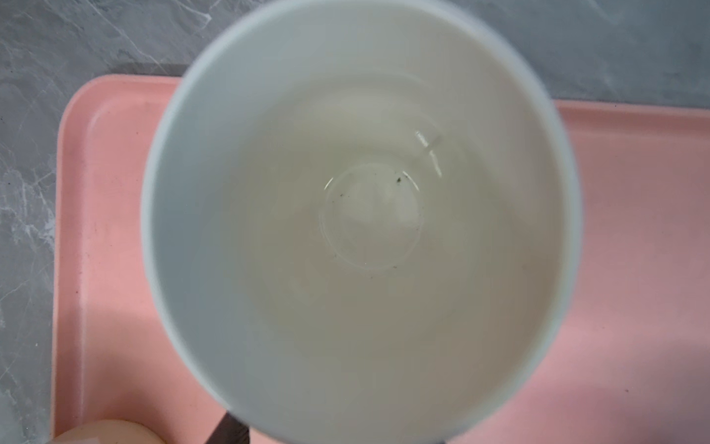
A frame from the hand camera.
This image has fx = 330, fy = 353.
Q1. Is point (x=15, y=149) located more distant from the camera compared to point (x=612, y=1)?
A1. yes

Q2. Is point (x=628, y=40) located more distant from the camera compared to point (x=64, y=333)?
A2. no

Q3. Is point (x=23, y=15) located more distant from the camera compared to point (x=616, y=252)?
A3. yes

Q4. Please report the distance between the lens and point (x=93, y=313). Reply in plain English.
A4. Depth: 184 millimetres.

